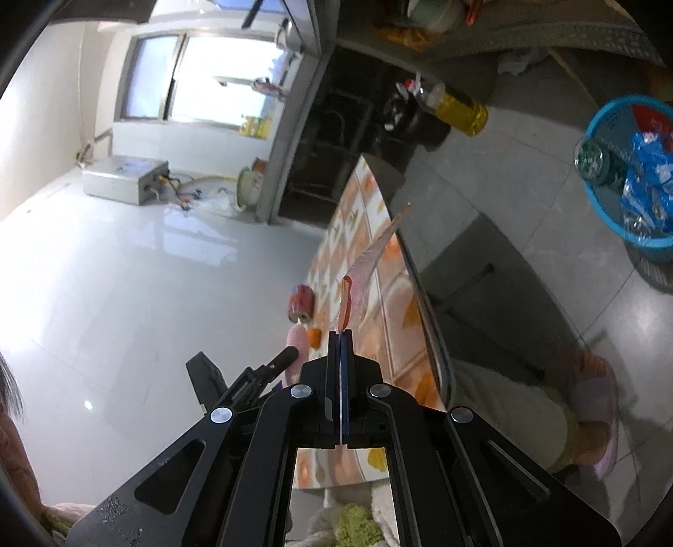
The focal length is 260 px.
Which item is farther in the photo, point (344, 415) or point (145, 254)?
point (145, 254)

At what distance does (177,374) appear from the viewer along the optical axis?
0.596m

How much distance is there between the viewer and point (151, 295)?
740mm

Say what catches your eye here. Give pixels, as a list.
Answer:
- clear plastic wrapper (365, 269)
- blue basket (630, 176)

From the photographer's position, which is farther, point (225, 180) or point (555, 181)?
point (225, 180)

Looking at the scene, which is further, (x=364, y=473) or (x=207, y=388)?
(x=207, y=388)

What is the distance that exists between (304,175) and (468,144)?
42.35 inches

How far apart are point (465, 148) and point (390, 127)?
0.375 metres

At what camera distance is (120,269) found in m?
0.739

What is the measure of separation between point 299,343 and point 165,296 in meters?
0.725

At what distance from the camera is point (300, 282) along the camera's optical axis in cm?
110.4

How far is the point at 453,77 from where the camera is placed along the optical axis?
702mm

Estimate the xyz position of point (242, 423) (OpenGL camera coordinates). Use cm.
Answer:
(-3.2, -4.6, -6.8)

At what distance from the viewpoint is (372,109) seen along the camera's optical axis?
1219 millimetres

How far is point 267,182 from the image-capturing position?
120.0 centimetres

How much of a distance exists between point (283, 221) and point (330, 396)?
4.565ft

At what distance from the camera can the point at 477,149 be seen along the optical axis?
82.2cm

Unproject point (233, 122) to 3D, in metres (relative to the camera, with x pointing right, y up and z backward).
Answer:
(-0.794, 1.114, -1.497)
